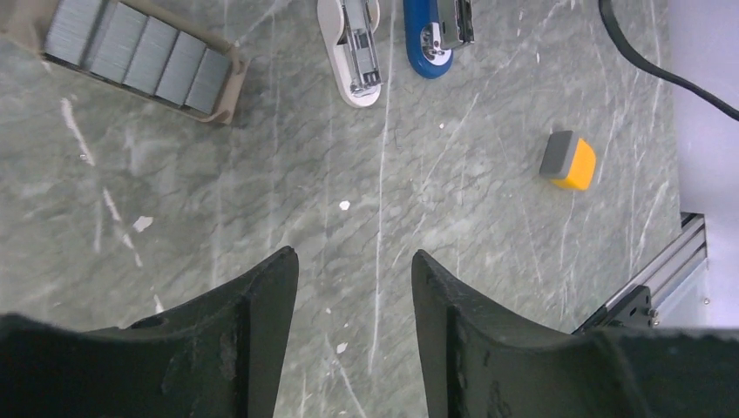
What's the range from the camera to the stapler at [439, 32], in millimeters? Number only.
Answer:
254
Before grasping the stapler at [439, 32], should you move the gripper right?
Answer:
yes
